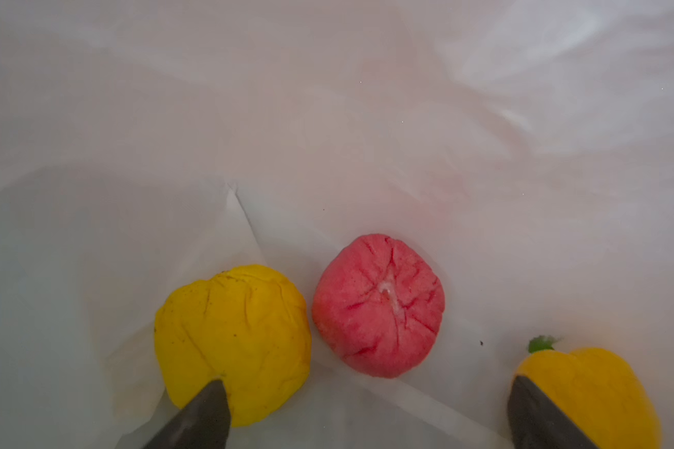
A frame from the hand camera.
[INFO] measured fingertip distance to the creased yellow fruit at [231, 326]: 8.5 centimeters
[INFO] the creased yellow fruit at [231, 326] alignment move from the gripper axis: left: 5.9 centimeters and down: 3.0 centimeters
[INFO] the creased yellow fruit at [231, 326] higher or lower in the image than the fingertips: higher
